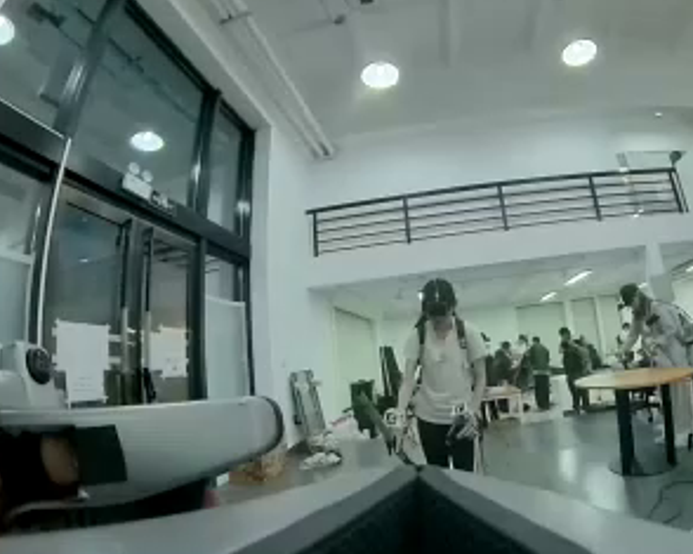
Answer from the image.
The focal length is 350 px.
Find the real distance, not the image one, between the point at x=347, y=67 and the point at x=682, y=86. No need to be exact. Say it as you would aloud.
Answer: Six hundred sixteen centimetres
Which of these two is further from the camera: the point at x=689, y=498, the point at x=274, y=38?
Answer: The point at x=274, y=38
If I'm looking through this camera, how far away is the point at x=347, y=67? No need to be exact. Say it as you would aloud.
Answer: Five hundred thirty-two centimetres
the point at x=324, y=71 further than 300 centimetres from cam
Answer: Yes
